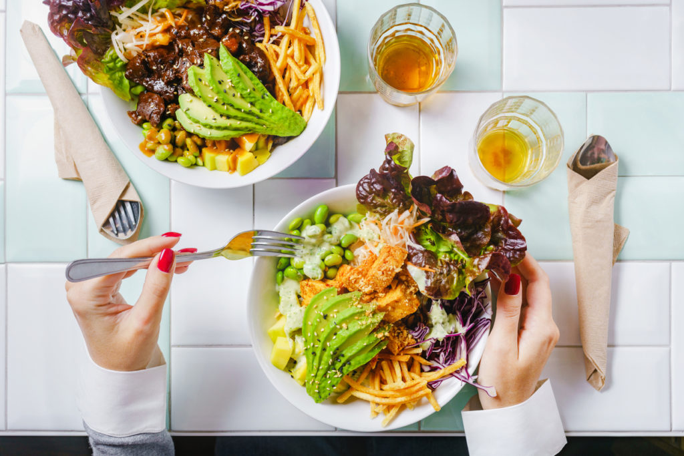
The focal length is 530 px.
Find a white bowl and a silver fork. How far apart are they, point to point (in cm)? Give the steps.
White bowl: at (284, 380), depth ≈ 44.2 cm
Silver fork: at (228, 252), depth ≈ 44.4 cm
Difference in the image plane ≈ 11.6 cm
Depth difference = 44.4 − 44.2 = 0.2 cm
Total distance = √(difference in the image plane² + depth difference²) = √(11.6² + 0.2²) = 11.6 cm
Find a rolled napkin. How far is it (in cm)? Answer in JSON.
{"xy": [594, 247], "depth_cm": 49.0}
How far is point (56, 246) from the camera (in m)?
0.52
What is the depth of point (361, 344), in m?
0.42
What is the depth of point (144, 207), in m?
0.51
